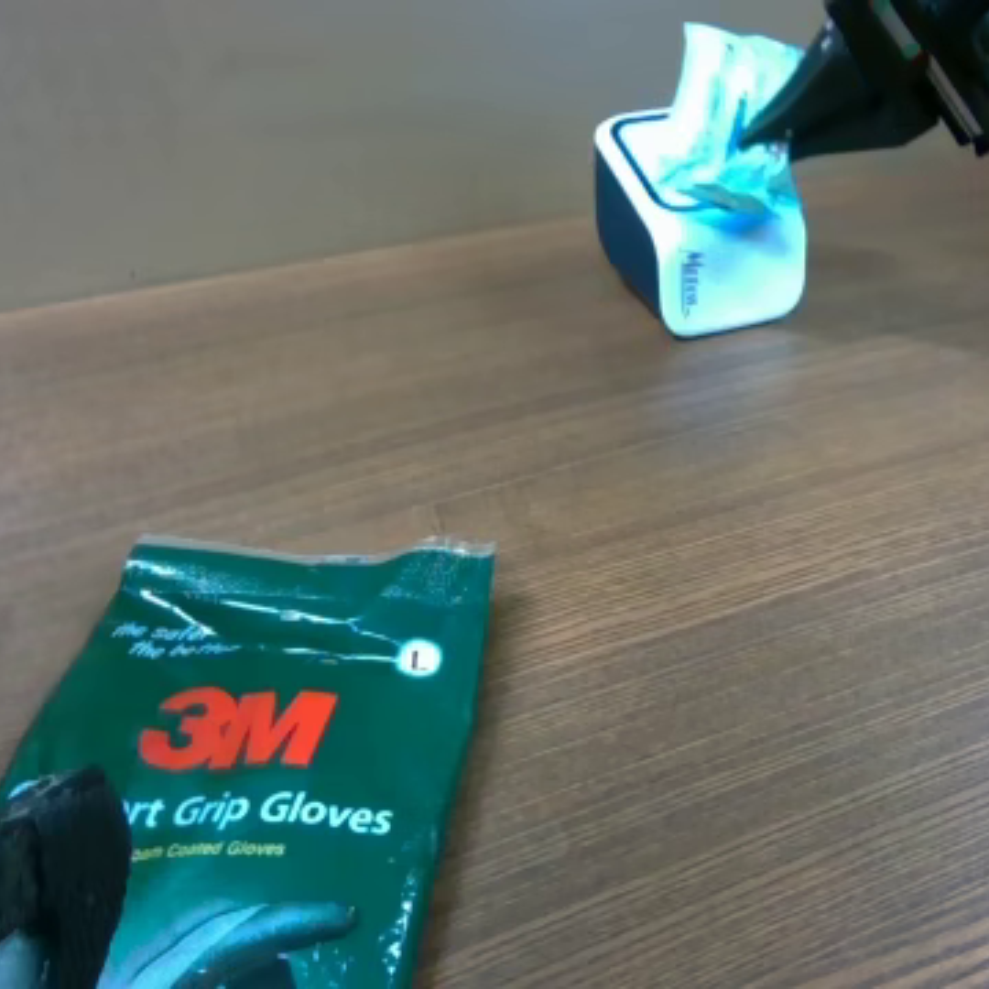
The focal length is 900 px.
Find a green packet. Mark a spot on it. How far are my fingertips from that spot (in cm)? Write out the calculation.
Where the fingertips would meet: at (583, 812), depth ~ 9.5 cm
Green packet: at (267, 690), depth ~ 27.9 cm
Ahead = object depth - fingertip depth = 27.9 - 9.5 = 18.4 cm
Right of the fingertips ~ -10.1 cm
Down from the fingertips ~ 2.7 cm
Straight-line distance = sqrt(ahead**2 + right**2 + down**2) = sqrt(18.4**2 + (-10.1)**2 + 2.7**2) = 21.2 cm
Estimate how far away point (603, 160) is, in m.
0.49
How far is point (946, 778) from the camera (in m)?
0.27
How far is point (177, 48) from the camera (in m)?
0.49
